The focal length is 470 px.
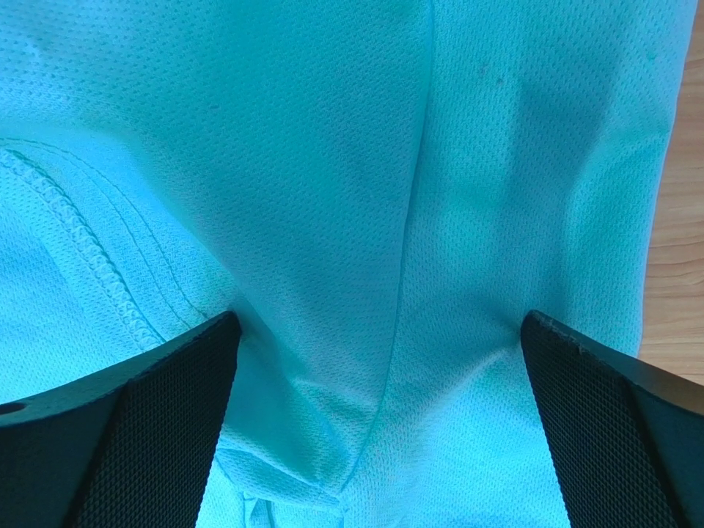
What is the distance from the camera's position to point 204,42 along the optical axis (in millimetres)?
116

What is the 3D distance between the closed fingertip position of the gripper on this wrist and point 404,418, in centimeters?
3.5

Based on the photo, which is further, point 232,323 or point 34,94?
point 232,323

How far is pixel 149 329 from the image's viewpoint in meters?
0.147

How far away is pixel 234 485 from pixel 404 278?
9.3 centimetres

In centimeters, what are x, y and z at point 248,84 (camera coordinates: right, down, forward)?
(-2.6, -4.5, 12.1)

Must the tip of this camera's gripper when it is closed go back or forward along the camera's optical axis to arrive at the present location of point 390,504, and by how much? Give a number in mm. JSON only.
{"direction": "forward", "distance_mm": 23}

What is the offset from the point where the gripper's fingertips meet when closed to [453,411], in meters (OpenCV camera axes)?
(0.024, 0.033, 0.007)

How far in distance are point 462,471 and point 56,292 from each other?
0.148m

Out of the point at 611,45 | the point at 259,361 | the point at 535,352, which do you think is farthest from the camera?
the point at 259,361

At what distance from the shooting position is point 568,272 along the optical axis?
0.137m

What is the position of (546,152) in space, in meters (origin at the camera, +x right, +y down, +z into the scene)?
(0.053, -0.030, 0.123)

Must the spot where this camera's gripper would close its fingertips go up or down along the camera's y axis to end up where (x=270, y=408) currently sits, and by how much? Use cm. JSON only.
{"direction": "down", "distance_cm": 3.0}

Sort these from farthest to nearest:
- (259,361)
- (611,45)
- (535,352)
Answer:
(259,361) → (535,352) → (611,45)

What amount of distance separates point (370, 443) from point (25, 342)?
0.116 m

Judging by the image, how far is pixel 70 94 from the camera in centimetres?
11.8

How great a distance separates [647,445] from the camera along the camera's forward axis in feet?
0.247

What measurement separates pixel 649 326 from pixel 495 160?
7.8 cm

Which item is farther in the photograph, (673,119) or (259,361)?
(259,361)

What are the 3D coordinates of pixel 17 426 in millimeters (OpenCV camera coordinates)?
(-44, 21, 65)

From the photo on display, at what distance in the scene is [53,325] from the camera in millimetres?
155

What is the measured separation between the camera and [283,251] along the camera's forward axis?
0.439ft

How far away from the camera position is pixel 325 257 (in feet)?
0.442

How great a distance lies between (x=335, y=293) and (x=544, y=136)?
0.072 meters

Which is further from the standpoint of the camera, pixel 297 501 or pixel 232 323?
pixel 297 501

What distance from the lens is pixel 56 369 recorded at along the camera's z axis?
16.0cm

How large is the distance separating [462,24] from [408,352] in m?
0.093
